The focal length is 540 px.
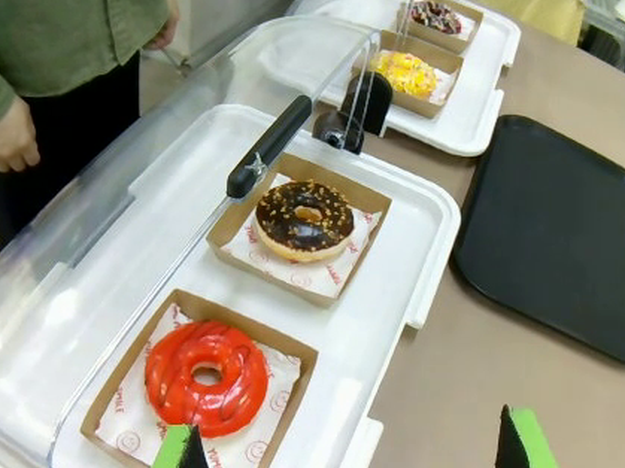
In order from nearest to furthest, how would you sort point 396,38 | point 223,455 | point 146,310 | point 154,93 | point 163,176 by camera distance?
point 223,455
point 146,310
point 163,176
point 396,38
point 154,93

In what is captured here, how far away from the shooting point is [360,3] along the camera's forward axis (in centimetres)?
57.5

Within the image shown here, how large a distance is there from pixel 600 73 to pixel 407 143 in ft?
1.776

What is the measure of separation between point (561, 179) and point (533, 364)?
29.7cm

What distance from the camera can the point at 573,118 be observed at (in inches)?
30.44

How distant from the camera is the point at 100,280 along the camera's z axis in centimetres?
45.4

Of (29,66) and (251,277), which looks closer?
(251,277)

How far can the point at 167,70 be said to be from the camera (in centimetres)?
208.5

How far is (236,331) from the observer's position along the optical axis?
0.422m

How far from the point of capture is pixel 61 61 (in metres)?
0.617

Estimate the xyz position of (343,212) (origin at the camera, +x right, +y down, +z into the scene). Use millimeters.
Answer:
(31, -21, 530)

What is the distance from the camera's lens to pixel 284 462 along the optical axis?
38.5 centimetres

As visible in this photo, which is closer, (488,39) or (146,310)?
(146,310)

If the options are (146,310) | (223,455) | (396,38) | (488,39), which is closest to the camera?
(223,455)

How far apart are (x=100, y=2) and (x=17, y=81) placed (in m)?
0.146

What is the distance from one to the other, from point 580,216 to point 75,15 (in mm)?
678

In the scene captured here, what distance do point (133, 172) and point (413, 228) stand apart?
290 millimetres

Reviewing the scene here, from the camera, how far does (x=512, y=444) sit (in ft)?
0.388

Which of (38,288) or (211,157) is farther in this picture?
(211,157)

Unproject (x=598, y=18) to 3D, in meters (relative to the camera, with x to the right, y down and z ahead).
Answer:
(0.977, -0.753, 1.577)

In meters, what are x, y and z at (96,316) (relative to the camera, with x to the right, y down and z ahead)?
(-0.185, 0.069, 0.433)

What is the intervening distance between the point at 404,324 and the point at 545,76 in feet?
1.981

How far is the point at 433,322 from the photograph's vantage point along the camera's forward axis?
0.495 metres
